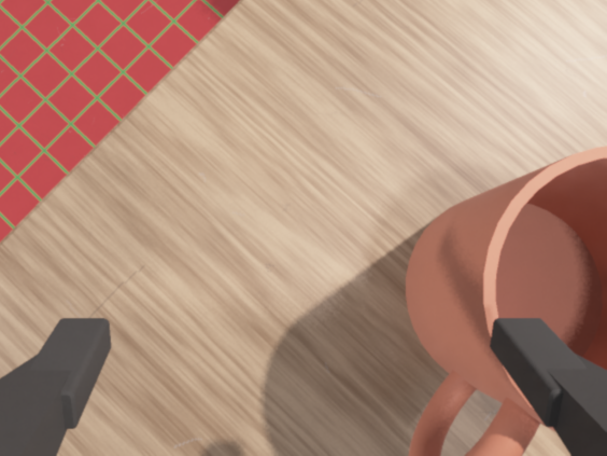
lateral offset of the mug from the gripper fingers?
Right 96 mm

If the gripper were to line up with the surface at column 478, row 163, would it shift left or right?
Right

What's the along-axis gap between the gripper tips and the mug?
Roughly 91 mm

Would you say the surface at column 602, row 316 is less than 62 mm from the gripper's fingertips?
No

